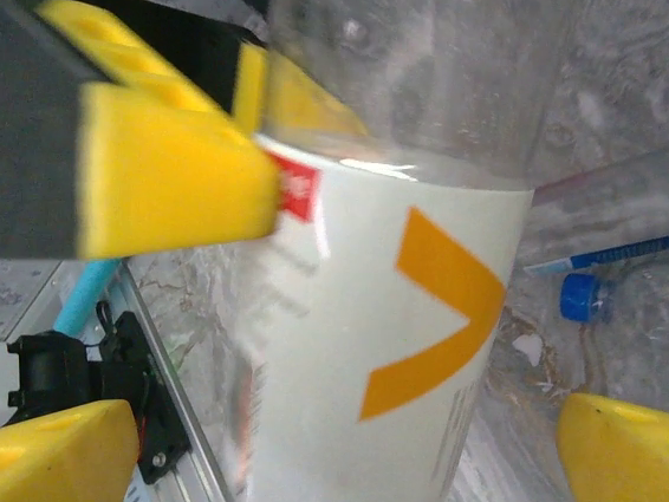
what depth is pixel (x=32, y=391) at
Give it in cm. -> 40.2
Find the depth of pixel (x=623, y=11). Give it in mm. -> 335
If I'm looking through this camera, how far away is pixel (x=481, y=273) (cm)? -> 9.1
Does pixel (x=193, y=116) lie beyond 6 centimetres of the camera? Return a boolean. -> True
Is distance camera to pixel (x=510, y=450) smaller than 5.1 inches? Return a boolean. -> False
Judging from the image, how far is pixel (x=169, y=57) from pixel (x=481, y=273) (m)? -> 0.125
